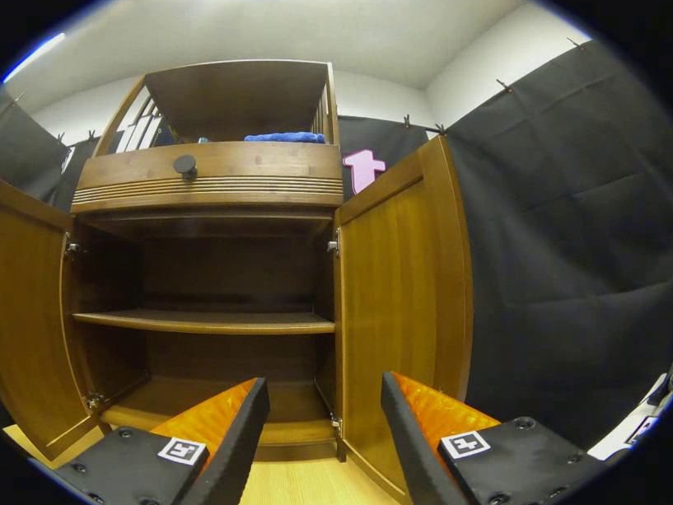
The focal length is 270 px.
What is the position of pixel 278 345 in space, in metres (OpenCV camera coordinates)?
(-0.187, 0.347, 0.800)

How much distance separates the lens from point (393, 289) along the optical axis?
306 mm

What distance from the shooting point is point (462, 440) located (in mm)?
60

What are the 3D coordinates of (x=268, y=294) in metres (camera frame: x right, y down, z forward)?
(-0.212, 0.150, 0.800)

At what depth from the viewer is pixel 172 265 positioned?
736mm

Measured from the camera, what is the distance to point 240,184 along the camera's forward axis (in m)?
0.43

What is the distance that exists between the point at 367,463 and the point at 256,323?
15.17 inches

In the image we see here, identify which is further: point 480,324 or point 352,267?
point 480,324

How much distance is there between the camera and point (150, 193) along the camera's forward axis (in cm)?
38.2

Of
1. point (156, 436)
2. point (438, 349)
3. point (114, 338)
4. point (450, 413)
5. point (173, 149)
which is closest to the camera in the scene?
point (156, 436)

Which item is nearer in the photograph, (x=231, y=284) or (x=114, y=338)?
(x=114, y=338)

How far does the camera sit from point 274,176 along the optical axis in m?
0.46

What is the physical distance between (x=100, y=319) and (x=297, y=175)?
0.52 m

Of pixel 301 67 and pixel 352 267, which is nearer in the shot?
pixel 352 267

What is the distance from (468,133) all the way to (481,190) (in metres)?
0.39

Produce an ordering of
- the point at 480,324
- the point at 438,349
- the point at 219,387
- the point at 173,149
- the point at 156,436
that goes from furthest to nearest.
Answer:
1. the point at 480,324
2. the point at 219,387
3. the point at 173,149
4. the point at 438,349
5. the point at 156,436

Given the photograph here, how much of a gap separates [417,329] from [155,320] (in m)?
0.48

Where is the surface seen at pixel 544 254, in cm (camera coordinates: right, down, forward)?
(75.5, -0.3, 73.8)

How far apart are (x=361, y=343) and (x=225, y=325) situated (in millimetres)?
264

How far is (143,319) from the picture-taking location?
0.43 metres

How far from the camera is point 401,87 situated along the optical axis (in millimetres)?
2479

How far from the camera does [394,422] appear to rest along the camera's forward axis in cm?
9.8
